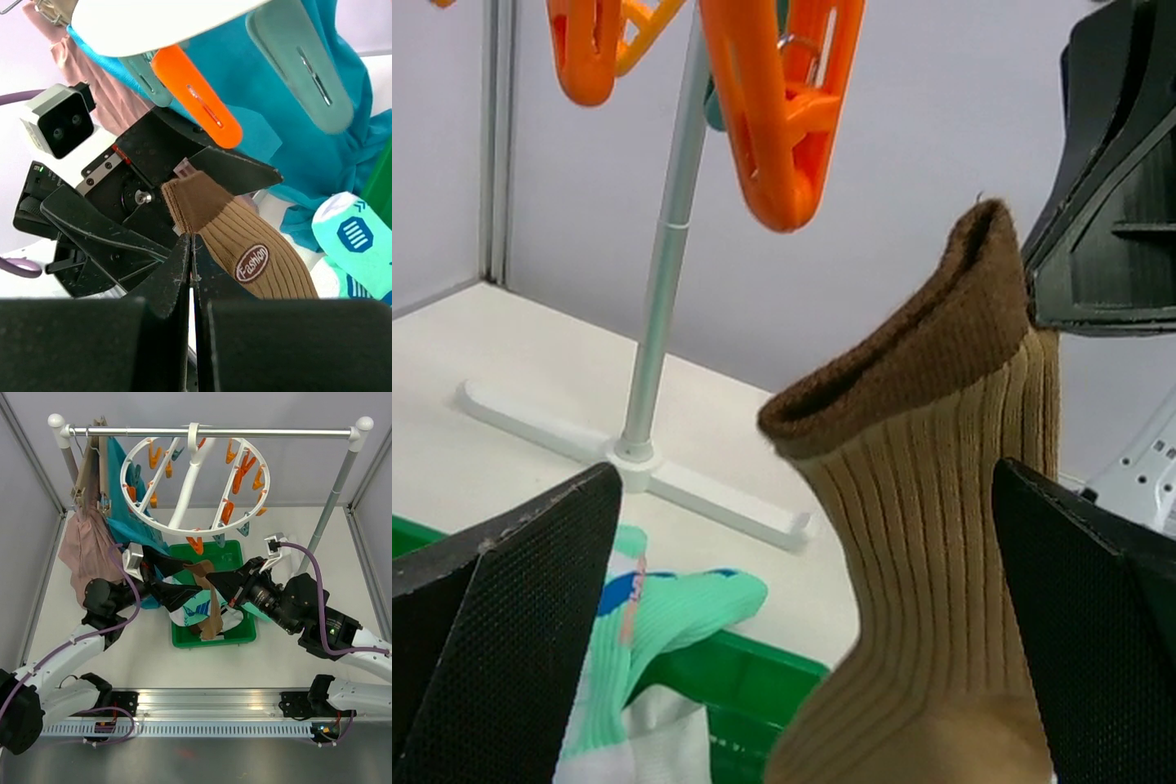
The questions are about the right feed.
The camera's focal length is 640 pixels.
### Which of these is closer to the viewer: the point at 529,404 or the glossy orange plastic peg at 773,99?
the glossy orange plastic peg at 773,99

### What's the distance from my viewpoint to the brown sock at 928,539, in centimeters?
14.3 cm

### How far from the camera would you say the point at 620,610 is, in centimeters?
38.9 cm

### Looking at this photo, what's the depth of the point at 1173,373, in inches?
29.1 in

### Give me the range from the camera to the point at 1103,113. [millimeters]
174 mm

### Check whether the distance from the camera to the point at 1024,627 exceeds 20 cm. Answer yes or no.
no

